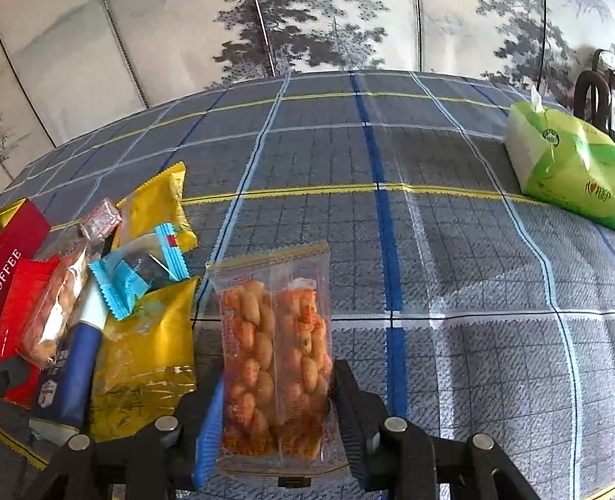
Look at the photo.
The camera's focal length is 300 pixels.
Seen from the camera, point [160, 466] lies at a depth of 5.0 cm.
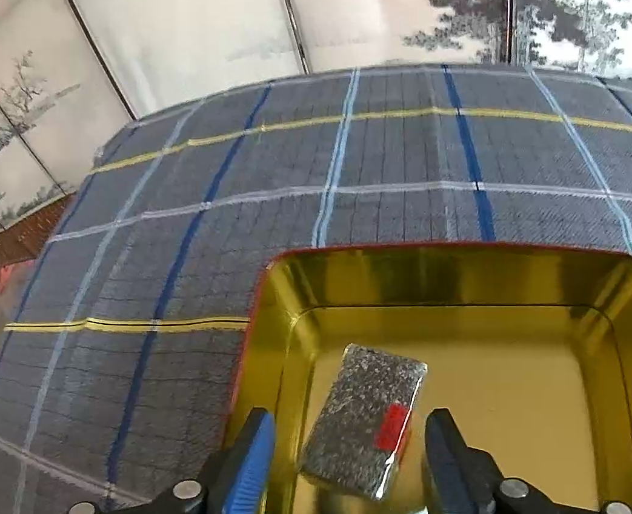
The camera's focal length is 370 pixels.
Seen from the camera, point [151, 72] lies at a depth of 83.2 cm.
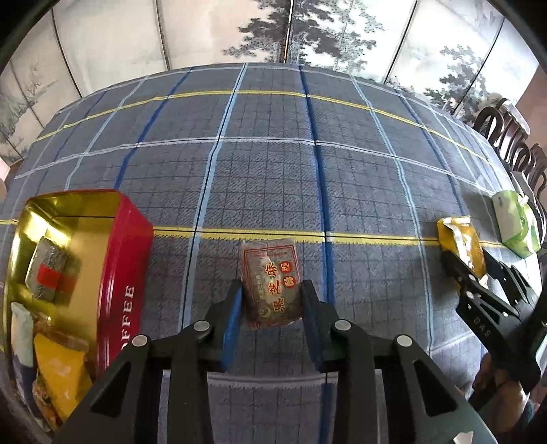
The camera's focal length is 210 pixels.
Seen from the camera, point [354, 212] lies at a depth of 17.4 cm.
